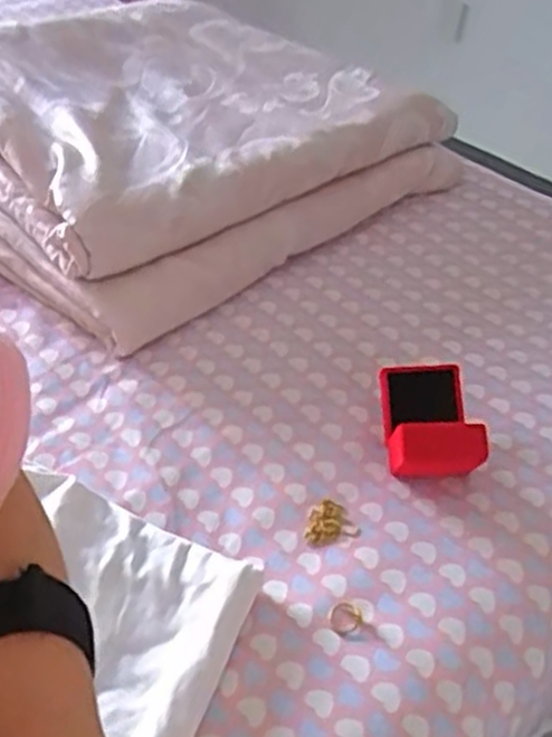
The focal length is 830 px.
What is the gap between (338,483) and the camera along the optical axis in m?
0.62

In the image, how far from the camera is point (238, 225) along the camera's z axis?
29.55 inches

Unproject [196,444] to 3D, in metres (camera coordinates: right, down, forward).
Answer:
(-0.062, 0.059, 0.642)

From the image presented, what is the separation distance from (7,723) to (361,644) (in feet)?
1.03

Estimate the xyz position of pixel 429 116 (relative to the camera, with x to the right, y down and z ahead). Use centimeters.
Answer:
(16.4, -26.9, 87.8)

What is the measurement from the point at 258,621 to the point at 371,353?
0.28 metres

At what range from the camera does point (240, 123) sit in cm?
85.0

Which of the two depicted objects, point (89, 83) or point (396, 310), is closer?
point (396, 310)

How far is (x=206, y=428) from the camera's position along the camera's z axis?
0.65 m

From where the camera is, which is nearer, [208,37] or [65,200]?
[65,200]

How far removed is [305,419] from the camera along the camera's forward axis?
665 millimetres

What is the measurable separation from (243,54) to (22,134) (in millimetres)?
305

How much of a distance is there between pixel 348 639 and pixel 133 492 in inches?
7.32

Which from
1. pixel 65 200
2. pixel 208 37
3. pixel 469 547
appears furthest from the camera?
pixel 208 37

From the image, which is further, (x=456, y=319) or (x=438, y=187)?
(x=438, y=187)

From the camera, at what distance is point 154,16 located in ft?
3.34

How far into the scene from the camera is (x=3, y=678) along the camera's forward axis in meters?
0.26

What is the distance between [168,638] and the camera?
1.707 feet

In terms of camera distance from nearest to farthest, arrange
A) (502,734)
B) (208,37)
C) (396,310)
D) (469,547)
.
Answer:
(502,734) → (469,547) → (396,310) → (208,37)

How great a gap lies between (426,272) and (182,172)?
26.3 cm

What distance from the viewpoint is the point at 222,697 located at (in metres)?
0.51

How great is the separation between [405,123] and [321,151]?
0.470ft

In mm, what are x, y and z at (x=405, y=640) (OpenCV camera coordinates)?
(81, 170, 528)
